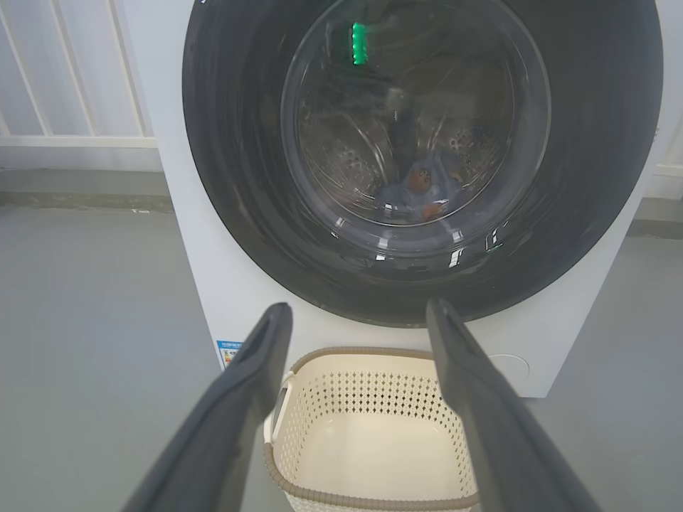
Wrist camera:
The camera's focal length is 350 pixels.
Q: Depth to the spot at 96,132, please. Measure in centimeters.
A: 111.7 cm
